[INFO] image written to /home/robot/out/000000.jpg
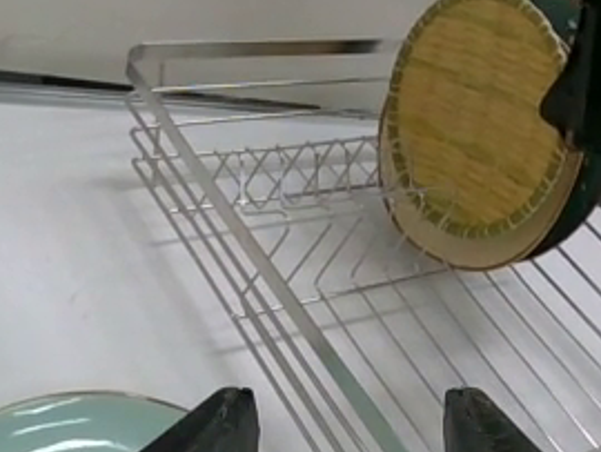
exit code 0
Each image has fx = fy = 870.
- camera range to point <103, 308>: 578 millimetres
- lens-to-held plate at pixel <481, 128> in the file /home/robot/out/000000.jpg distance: 626 millimetres
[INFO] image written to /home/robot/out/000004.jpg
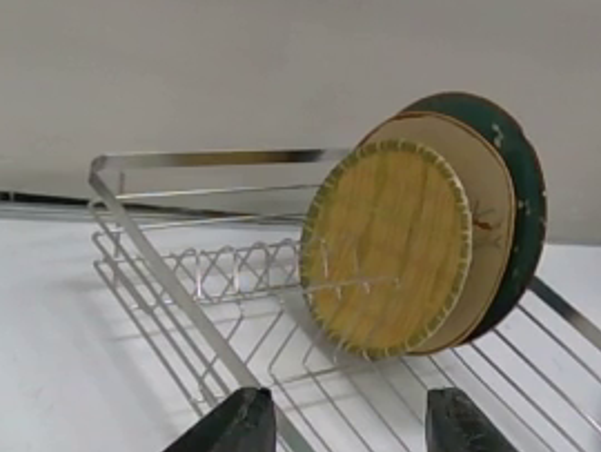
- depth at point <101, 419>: 595 millimetres
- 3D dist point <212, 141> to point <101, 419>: 339 millimetres
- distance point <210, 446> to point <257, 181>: 788 millimetres
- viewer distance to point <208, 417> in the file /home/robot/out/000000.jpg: 126 millimetres
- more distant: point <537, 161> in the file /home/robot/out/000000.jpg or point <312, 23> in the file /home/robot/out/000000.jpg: point <312, 23> in the file /home/robot/out/000000.jpg
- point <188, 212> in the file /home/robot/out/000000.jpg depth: 676 millimetres
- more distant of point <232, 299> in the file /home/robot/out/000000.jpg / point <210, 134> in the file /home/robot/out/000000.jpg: point <210, 134> in the file /home/robot/out/000000.jpg
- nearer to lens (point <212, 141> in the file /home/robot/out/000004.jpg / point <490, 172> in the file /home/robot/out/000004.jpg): point <490, 172> in the file /home/robot/out/000004.jpg
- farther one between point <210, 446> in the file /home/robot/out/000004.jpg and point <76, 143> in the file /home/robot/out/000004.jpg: point <76, 143> in the file /home/robot/out/000004.jpg
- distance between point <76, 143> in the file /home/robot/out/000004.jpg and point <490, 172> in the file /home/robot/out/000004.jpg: 375 millimetres
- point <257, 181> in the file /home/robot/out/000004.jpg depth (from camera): 896 millimetres
